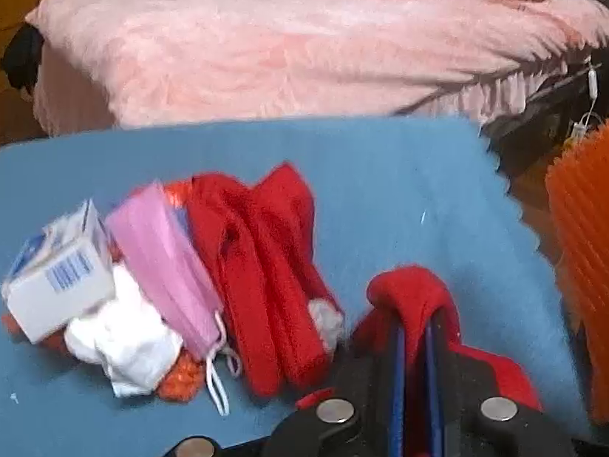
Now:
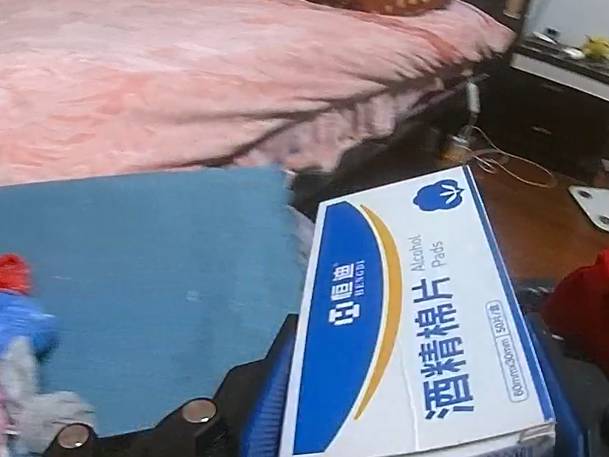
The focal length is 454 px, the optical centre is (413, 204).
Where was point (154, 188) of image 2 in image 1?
[348, 127]
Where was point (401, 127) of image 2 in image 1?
[530, 108]
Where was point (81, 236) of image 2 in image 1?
hidden
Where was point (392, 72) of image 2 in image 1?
[527, 52]
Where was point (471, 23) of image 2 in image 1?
[588, 11]
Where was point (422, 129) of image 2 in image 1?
[546, 113]
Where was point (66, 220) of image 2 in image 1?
[257, 151]
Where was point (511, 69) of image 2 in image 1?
out of view
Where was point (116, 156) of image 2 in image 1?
[281, 107]
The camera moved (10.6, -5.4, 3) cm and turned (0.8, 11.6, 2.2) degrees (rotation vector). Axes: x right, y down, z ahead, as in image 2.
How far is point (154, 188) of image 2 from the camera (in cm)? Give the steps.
Same point in image 1: (348, 127)
Lens distortion: too large to triangulate
Depth ≈ 42.2 cm
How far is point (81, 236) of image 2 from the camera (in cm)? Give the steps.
Same point in image 1: hidden, so can't triangulate
Depth ≈ 33.5 cm
